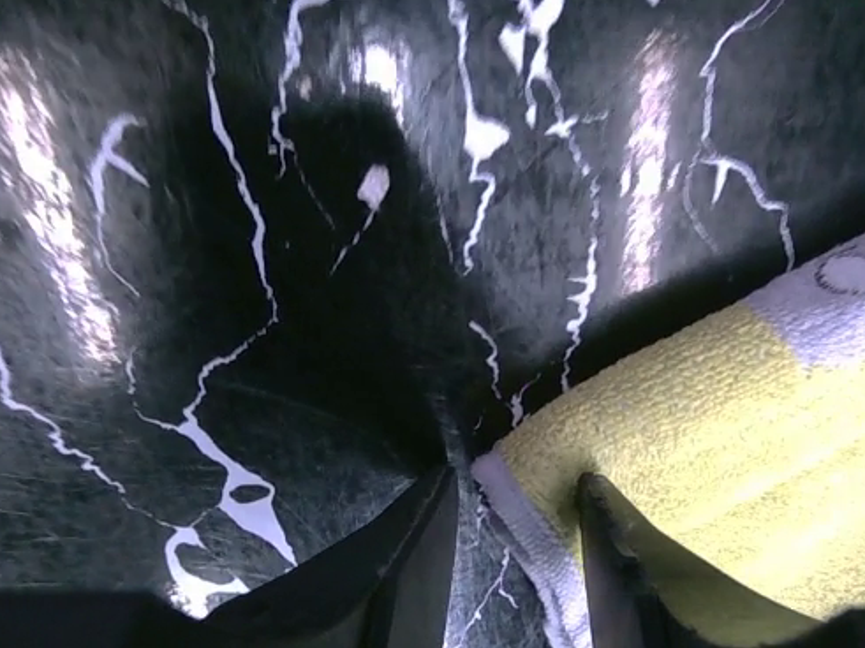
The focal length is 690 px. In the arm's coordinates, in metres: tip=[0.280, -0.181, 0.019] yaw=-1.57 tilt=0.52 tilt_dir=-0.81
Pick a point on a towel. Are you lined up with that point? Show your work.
Towel: pixel (846, 437)
Spot straight below the gripper: (517, 493)
Offset right in the image ≈ 0.083 m
Offset up in the image ≈ 0.001 m
Image right, in the arm's axes = (cos(yaw), sin(yaw)) = (cos(-1.57), sin(-1.57)) = (0.001, -1.000)
Image up, in the arm's axes = (-sin(yaw), cos(yaw)) = (1.000, 0.001)
Move = offset right × image right + offset up × image up = 0.083 × (0.001, -1.000) + 0.001 × (1.000, 0.001) = (0.001, -0.083) m
New position = tip + move = (0.280, -0.181) + (0.001, -0.083) = (0.281, -0.264) m
Distance to move = √(0.001² + (-0.083)²) = 0.083 m
Lined up (within 0.02 m)? 0.083 ≥ 0.02, so no
